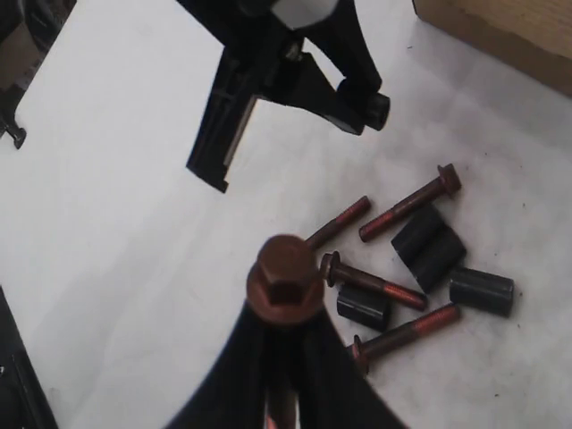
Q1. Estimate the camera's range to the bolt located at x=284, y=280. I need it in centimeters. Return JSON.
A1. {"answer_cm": 9.2}

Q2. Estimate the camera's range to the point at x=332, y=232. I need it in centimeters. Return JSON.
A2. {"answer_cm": 28.6}

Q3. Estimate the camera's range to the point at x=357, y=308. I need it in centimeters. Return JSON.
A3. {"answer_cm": 25.6}

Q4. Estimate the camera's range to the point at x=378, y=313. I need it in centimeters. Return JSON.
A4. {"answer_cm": 25.1}

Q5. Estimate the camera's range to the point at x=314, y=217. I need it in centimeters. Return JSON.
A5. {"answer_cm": 30.4}

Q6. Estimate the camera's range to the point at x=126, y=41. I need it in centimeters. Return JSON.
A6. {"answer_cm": 42.9}

